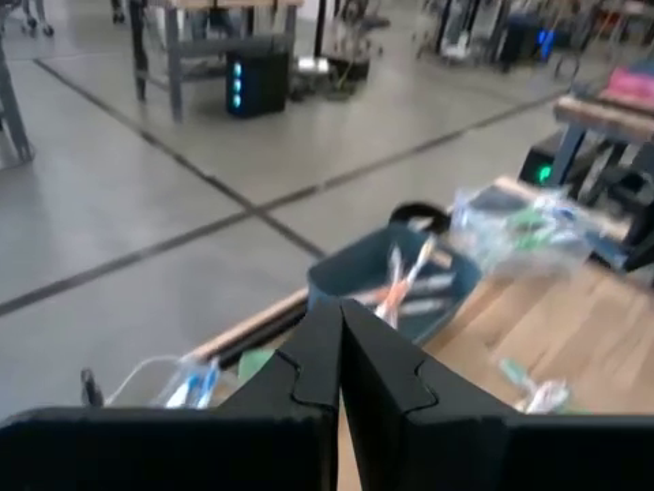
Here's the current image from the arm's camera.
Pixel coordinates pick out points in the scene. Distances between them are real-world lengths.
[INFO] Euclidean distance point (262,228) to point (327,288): 1.77 m
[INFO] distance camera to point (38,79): 3.77 m
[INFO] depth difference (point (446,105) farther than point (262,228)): 2.20 m
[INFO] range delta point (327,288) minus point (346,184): -2.25 m
